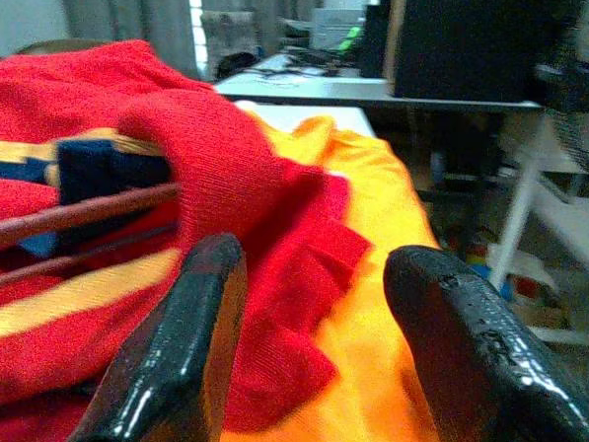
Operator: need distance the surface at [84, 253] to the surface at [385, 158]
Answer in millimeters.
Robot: Roughly 360mm in a straight line.
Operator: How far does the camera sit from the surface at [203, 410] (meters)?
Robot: About 0.06m.
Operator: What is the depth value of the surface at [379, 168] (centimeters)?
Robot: About 45cm from the camera.
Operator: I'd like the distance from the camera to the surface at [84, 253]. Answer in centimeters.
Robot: That's 18cm.
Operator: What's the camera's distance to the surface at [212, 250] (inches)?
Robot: Around 3in.
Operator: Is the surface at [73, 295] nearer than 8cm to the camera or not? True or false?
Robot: false
